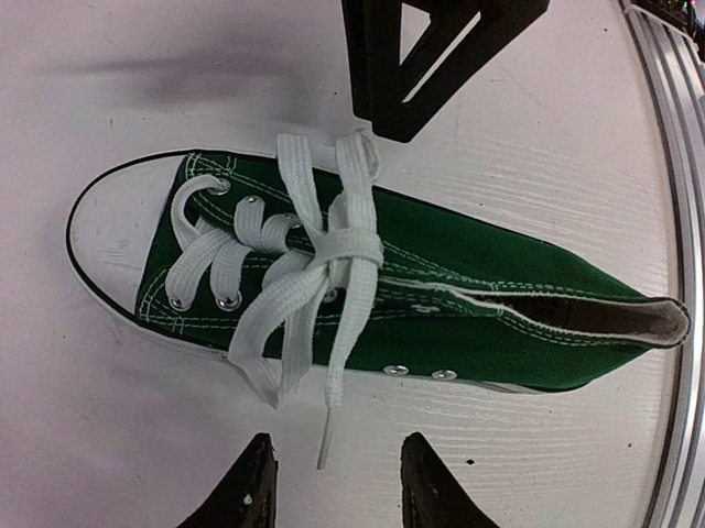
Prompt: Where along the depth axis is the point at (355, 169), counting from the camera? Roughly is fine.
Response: 5 inches

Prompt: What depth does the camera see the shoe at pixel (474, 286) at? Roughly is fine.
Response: 5 inches

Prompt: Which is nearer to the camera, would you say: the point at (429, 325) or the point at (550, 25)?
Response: the point at (429, 325)

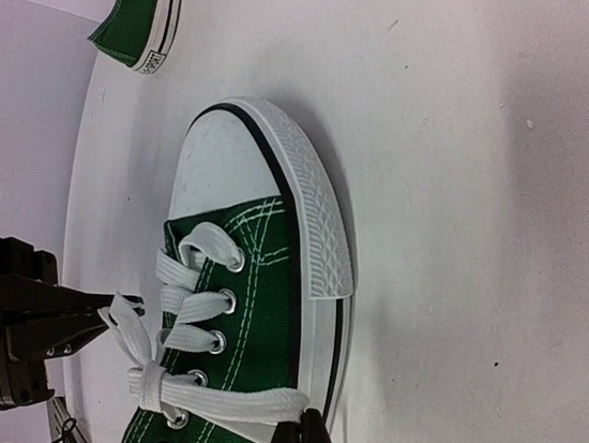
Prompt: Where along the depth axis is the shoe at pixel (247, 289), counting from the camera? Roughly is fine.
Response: 5 inches

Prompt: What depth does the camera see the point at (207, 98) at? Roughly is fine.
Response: 10 inches

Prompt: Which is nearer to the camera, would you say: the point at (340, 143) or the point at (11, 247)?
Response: the point at (340, 143)

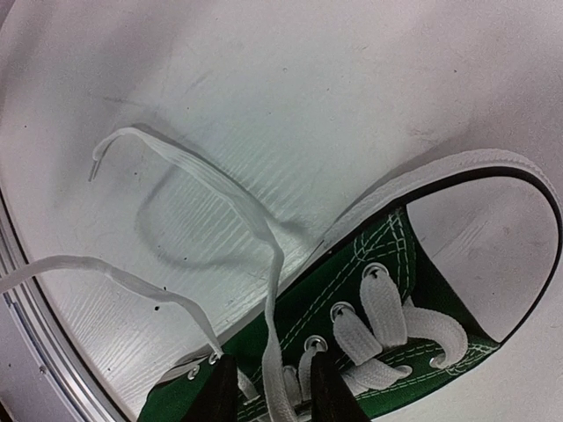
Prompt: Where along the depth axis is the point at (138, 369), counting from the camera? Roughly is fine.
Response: 8 inches

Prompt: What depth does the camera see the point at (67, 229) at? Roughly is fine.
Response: 8 inches

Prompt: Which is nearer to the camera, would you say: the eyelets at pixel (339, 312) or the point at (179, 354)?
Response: the eyelets at pixel (339, 312)

